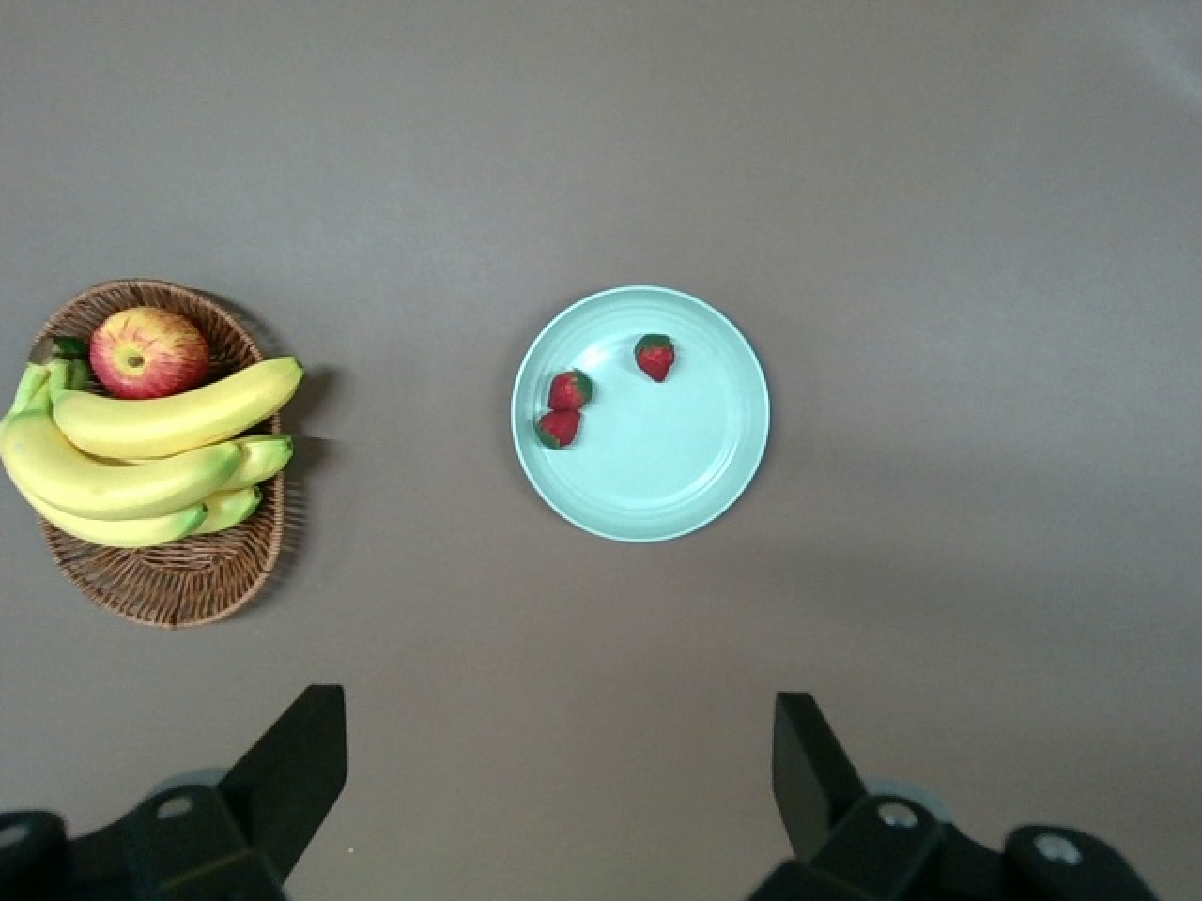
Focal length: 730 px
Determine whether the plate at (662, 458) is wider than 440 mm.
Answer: No
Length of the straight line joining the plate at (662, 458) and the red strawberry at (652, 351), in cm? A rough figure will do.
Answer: Approx. 9 cm
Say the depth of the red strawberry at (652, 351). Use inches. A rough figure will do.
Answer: Approx. 21 in
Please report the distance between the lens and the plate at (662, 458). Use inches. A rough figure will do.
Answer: Approx. 23 in
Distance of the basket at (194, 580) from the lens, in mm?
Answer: Approx. 609 mm
